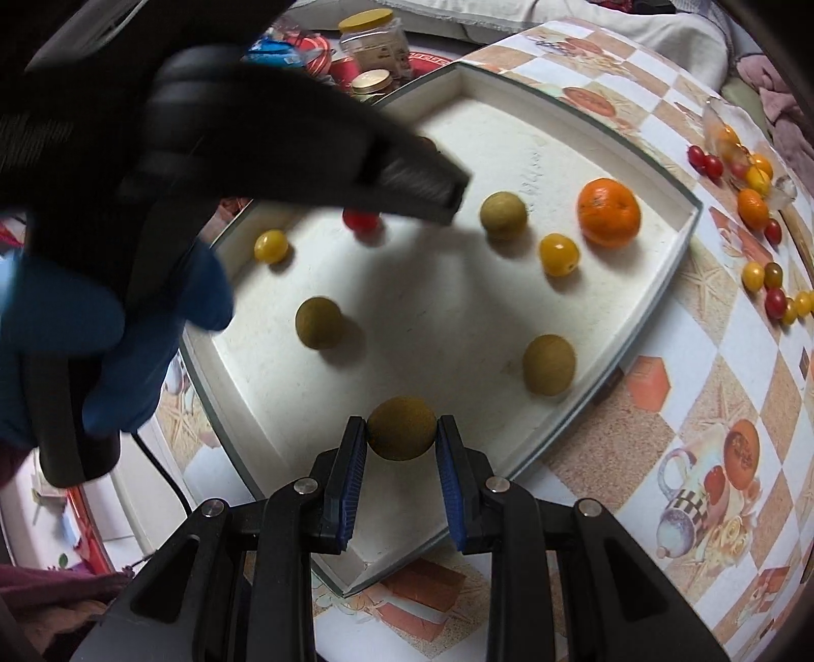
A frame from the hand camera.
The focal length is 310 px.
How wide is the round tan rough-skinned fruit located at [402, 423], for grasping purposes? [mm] Maybe 25 millimetres.
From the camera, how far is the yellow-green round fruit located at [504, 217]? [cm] It's 14 centimetres away.
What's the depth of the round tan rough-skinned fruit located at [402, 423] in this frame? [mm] I'd say 109 millimetres.
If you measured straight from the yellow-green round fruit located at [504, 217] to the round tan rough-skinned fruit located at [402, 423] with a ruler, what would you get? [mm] About 108 millimetres, straight-line.
